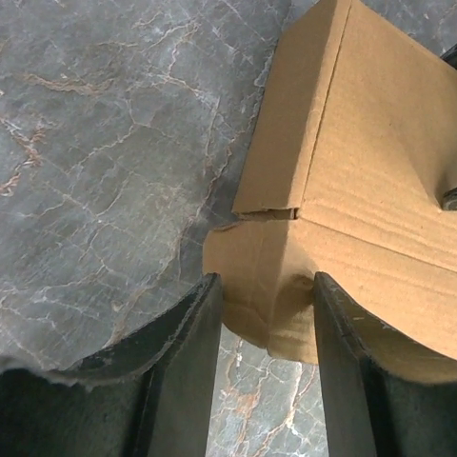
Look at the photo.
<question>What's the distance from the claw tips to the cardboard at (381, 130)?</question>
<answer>7.7 cm</answer>
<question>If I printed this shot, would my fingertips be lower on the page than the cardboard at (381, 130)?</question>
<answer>yes</answer>
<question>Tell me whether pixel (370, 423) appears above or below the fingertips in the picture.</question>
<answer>below</answer>
